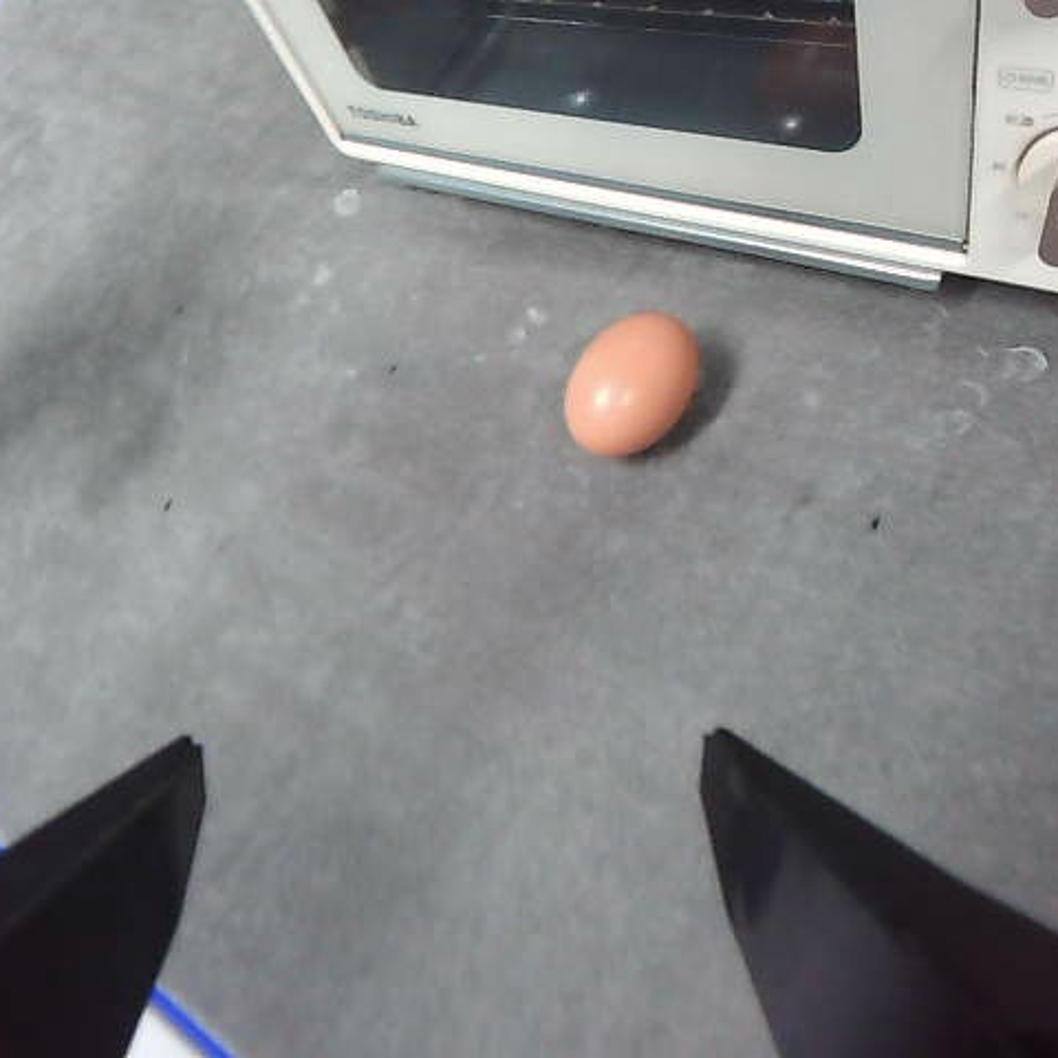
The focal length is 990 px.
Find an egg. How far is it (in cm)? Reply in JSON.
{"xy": [633, 380], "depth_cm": 35.4}
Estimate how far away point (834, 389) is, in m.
0.36
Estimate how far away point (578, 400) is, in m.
0.36
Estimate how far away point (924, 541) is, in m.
0.33
